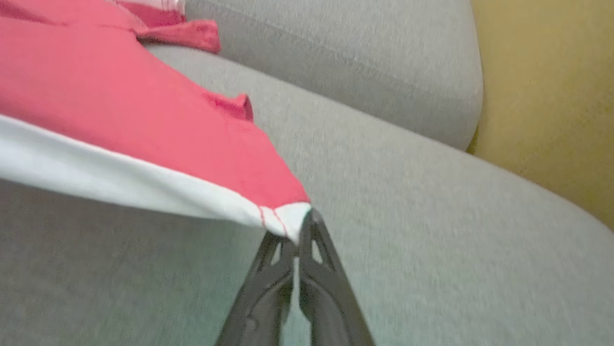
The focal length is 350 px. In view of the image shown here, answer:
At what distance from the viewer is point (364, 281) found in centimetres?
17.2

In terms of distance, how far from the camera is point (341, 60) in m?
0.38

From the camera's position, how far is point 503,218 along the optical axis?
254mm

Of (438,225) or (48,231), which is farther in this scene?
(438,225)

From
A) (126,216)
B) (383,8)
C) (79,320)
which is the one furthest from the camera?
(383,8)

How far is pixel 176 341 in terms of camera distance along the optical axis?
126mm

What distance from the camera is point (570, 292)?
229mm

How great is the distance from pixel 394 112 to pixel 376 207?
0.22 metres

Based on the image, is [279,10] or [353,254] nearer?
[353,254]

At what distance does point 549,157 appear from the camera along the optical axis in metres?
0.39

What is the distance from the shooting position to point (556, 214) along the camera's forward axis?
29.4 centimetres

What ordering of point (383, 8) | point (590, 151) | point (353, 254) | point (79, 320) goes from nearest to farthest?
point (79, 320) < point (353, 254) < point (590, 151) < point (383, 8)

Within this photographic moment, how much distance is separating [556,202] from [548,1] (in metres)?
0.28

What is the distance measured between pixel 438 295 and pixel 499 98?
357mm

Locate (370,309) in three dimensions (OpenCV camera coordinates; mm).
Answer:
(30, 65, 164)

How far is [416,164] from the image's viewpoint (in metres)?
0.26

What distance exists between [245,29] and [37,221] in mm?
290

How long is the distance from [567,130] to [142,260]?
41.6 centimetres

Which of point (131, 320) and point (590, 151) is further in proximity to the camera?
point (590, 151)

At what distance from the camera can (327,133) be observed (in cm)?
23.9

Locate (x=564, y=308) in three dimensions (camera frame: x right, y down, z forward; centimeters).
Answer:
(16.2, 8.5, 21.6)

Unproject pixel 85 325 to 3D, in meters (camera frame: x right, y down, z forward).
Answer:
(-0.081, 0.056, 0.118)

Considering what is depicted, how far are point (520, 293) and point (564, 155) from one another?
0.785ft
